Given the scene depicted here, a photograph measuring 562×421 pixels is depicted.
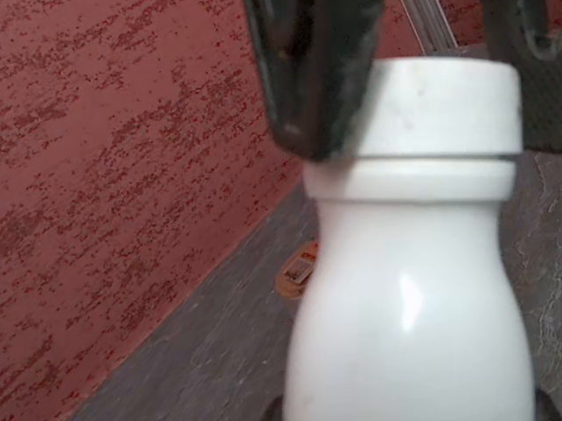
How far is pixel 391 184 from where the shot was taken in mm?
70

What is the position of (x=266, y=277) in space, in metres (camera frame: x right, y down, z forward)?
(-0.008, 0.047, 0.507)

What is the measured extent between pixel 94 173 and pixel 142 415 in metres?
0.184

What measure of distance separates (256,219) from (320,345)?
552 millimetres

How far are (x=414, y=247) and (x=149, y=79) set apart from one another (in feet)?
1.679

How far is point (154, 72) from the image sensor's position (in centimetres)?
55.5

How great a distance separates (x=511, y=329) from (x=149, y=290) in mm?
517

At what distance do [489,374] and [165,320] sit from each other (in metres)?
0.492

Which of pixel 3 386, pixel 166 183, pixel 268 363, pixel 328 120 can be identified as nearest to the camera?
pixel 328 120

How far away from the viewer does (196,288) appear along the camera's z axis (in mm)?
561

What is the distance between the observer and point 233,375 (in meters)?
0.433

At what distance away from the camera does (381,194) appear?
0.071 metres

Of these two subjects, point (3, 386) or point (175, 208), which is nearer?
point (3, 386)

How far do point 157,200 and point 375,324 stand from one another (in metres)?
0.510

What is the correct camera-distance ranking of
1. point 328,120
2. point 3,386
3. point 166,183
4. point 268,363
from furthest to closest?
point 166,183 → point 3,386 → point 268,363 → point 328,120

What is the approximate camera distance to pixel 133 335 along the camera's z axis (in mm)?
567

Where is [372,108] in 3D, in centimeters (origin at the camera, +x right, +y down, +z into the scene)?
(1.1, -1.1, 7.0)

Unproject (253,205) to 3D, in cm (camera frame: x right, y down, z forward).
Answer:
(-2.3, -0.8, 62.5)

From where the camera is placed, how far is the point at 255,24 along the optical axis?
0.250 ft

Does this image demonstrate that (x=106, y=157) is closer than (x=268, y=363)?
No

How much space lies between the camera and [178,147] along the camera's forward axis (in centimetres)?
57.4

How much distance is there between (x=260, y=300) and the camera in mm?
488
